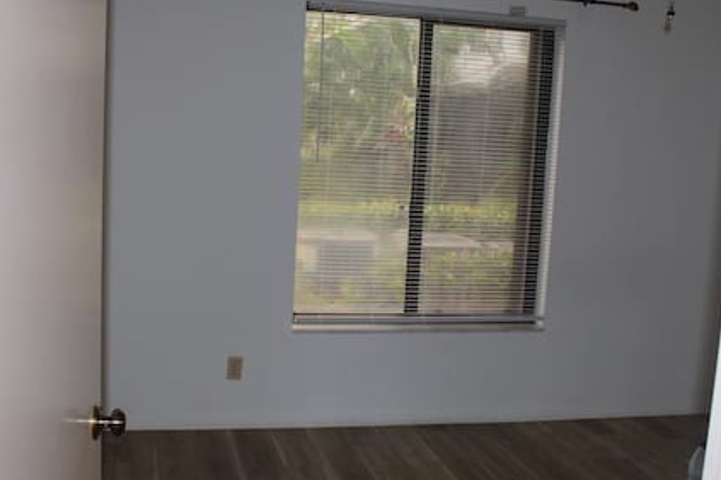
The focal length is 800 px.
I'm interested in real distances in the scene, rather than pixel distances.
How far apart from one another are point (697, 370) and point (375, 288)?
6.78 feet

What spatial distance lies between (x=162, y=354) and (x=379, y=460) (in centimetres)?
120

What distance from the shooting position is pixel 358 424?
13.9ft

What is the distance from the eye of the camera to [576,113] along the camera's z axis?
173 inches

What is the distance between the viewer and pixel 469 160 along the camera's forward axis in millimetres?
4325

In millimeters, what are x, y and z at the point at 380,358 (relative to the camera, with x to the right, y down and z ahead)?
(108, 631, 4232)

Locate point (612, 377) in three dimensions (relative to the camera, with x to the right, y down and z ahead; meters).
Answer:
(1.46, 0.79, 4.64)

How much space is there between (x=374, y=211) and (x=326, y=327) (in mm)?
658

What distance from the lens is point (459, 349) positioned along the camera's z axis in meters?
4.34

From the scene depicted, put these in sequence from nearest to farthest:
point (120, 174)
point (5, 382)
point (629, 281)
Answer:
point (5, 382) < point (120, 174) < point (629, 281)

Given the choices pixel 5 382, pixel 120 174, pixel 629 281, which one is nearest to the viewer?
pixel 5 382

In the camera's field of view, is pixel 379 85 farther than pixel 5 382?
Yes

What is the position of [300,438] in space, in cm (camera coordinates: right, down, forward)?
(-30, 100, 399)

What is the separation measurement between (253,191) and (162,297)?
69 cm

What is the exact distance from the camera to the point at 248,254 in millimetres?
4022

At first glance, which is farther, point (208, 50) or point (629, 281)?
point (629, 281)

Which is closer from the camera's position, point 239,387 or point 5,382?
point 5,382

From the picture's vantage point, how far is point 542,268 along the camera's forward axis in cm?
447

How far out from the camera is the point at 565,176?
441cm

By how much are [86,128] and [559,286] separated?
11.6 ft

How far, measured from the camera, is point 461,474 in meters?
3.67

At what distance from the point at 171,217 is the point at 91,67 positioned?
259cm

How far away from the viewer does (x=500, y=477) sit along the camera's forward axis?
3.66 metres
